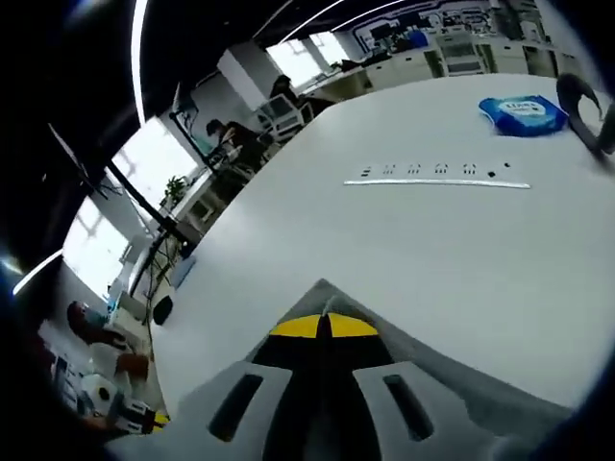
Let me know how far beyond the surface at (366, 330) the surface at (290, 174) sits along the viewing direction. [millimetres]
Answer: About 424 millimeters.
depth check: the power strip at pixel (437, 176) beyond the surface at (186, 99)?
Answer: No.
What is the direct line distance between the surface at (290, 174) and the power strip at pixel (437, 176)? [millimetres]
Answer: About 367 millimeters.
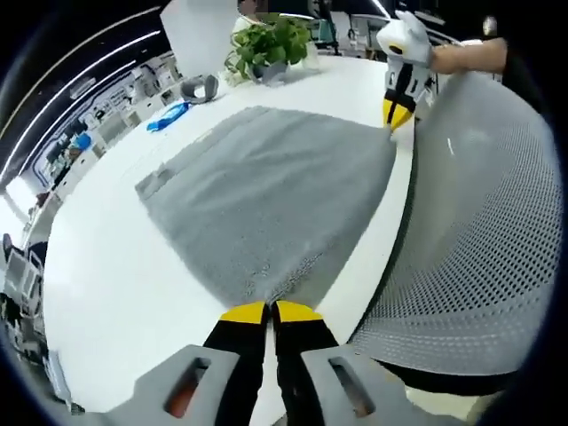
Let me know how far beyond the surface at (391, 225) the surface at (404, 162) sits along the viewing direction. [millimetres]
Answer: About 54 millimeters.
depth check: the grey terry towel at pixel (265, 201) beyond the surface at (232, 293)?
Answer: Yes.
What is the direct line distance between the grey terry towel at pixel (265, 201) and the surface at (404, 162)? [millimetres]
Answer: About 211 millimeters.
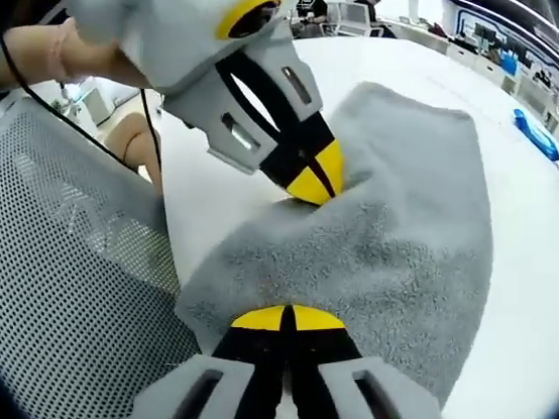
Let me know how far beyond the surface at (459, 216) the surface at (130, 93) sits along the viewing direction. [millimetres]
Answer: About 2850 millimeters.
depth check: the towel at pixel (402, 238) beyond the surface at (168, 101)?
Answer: Yes.
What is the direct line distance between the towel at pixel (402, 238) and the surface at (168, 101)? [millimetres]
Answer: About 162 millimeters.
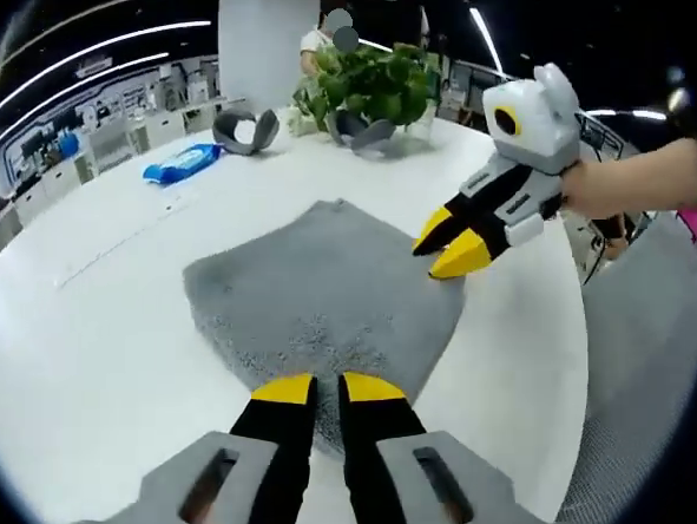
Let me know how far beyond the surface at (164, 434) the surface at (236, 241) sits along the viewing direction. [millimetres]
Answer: About 158 millimeters.
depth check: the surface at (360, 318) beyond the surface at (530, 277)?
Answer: No.
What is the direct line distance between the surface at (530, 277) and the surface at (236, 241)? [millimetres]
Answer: About 361 millimeters.
